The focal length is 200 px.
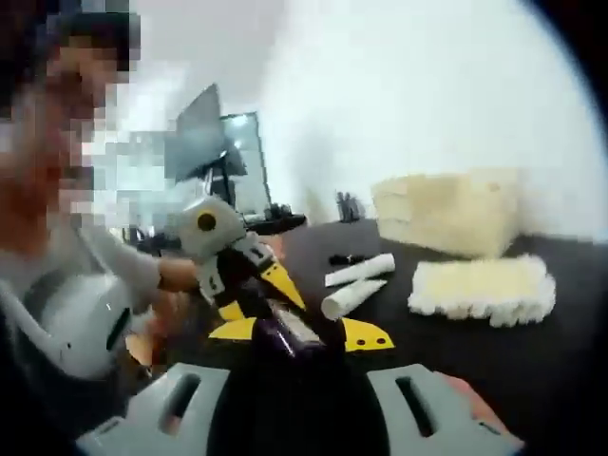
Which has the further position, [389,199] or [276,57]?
[276,57]

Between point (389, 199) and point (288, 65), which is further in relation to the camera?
point (288, 65)

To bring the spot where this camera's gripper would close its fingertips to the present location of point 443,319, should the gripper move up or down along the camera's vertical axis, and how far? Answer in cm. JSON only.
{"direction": "down", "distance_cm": 3.5}

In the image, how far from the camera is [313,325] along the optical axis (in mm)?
198

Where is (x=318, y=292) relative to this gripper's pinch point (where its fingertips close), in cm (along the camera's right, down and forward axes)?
(1.2, 3.6, 14.9)

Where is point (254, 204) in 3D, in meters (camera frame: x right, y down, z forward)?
(-0.651, -0.316, 2.672)

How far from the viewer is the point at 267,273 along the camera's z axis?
182 mm

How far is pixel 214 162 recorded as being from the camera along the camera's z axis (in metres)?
0.791

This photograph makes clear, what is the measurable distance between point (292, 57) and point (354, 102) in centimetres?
89.7

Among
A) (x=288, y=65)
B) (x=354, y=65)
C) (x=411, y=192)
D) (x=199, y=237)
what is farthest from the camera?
(x=288, y=65)

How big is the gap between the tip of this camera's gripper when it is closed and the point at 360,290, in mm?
116

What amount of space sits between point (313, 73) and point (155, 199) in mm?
2411

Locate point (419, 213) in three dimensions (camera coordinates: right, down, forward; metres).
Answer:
(0.244, -0.031, 0.368)

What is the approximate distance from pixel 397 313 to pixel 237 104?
9.776 feet

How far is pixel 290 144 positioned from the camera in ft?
5.281

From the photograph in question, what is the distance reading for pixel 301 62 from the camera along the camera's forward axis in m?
1.039

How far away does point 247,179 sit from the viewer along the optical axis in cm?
261.1

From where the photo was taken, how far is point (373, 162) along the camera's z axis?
2.516 feet

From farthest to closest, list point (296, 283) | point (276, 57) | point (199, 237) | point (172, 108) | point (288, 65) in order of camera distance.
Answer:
point (172, 108), point (276, 57), point (288, 65), point (296, 283), point (199, 237)

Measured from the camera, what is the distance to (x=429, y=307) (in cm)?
15.7

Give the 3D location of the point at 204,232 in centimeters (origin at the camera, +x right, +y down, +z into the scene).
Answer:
(-10.5, 0.5, 20.0)

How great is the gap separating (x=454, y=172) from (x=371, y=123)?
404mm

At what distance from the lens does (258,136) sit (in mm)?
2565

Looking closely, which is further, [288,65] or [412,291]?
[288,65]

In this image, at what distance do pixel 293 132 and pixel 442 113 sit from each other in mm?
1271

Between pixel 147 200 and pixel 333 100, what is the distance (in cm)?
256.9

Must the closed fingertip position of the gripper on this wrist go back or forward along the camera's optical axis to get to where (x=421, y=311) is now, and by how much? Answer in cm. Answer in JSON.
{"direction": "forward", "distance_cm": 3.8}
